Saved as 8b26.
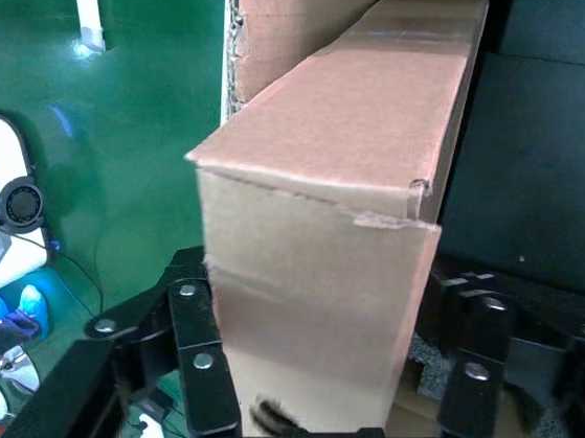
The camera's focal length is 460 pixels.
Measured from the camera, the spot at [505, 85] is 35 cm away.
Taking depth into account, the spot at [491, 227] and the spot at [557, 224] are 5 cm apart.
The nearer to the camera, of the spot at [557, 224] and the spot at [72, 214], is the spot at [557, 224].
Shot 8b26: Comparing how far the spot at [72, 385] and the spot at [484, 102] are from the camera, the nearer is the spot at [72, 385].
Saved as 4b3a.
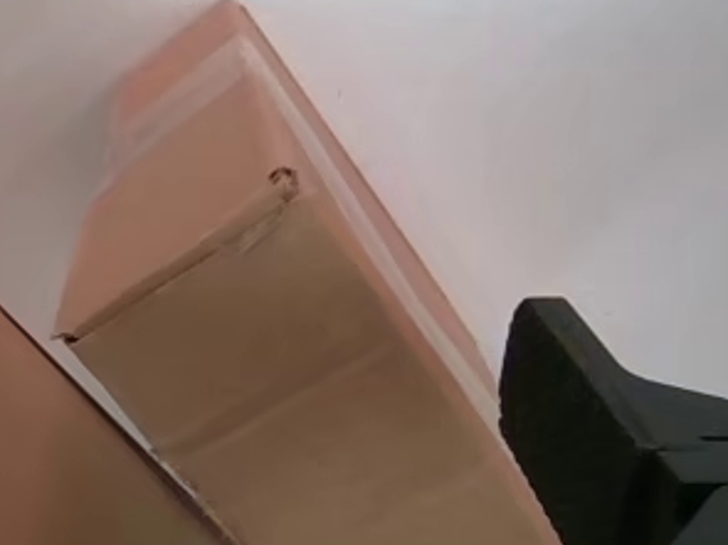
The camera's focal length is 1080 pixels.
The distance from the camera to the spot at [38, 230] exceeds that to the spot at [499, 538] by 18 cm.
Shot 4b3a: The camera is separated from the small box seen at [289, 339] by 19 cm.
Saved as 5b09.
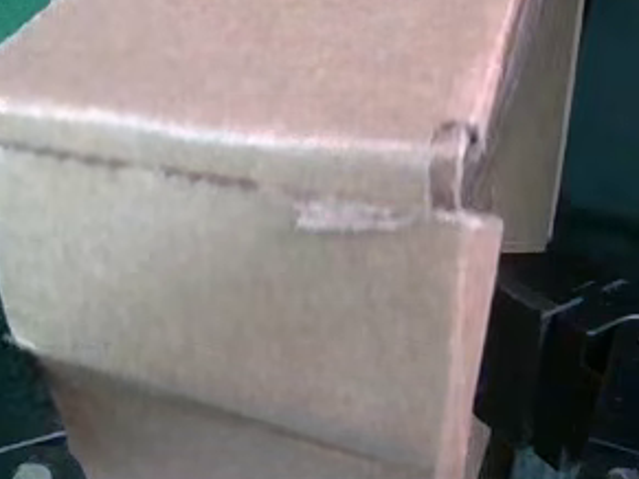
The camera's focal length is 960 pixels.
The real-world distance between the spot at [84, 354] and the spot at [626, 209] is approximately 35 cm.
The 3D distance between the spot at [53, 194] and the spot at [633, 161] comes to 35 cm.
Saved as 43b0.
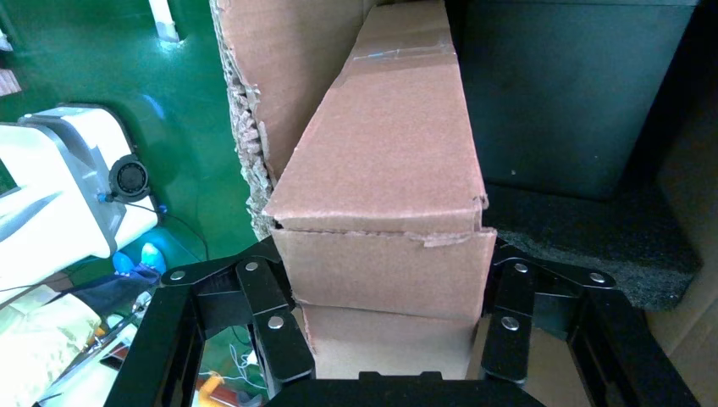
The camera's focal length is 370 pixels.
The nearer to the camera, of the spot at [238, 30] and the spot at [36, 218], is the spot at [238, 30].
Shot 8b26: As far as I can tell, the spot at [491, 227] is 40 cm from the camera.
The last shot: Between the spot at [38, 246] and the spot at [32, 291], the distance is 25 cm.
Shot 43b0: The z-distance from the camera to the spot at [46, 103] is 173 cm.
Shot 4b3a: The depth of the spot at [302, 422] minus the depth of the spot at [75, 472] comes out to -19 cm.
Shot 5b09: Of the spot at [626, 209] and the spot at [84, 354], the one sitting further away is the spot at [626, 209].
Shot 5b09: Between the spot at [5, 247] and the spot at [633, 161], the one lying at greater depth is the spot at [633, 161].
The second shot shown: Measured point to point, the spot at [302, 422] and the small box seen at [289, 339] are 2 cm apart.
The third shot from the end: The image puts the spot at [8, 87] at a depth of 36 cm.
